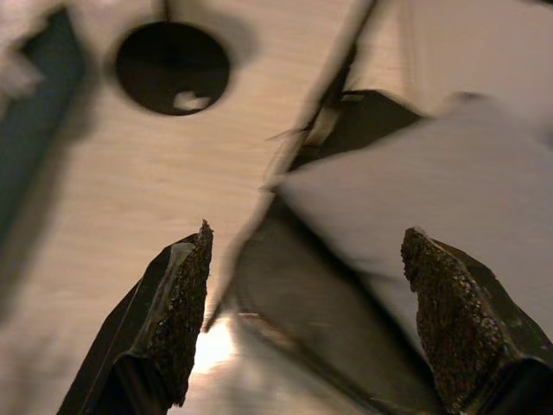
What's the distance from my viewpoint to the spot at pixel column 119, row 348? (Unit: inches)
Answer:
2.6 inches or so.
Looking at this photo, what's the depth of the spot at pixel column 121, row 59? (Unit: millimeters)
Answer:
Depth: 900 millimeters.
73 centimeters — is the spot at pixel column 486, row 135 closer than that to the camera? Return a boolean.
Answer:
True
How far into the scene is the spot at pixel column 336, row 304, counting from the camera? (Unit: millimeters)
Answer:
That's 339 millimeters.
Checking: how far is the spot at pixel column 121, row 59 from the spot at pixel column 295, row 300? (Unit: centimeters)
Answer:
Roughly 84.1 centimeters in a straight line.
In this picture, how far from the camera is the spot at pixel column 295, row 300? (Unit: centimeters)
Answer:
Estimated at 33.9 centimeters.
